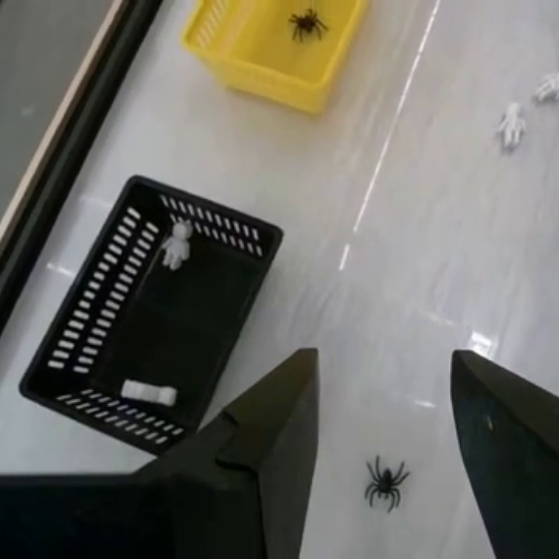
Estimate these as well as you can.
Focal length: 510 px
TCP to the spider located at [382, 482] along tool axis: 0.17 m
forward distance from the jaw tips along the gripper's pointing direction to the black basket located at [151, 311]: 0.24 m
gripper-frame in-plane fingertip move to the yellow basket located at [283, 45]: left by 0.06 m, up by 0.10 m
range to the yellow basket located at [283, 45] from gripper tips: 0.38 m
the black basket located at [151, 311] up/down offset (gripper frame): down by 0.09 m
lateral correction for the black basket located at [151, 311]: left by 0.15 m
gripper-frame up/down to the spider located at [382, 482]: down by 0.18 m
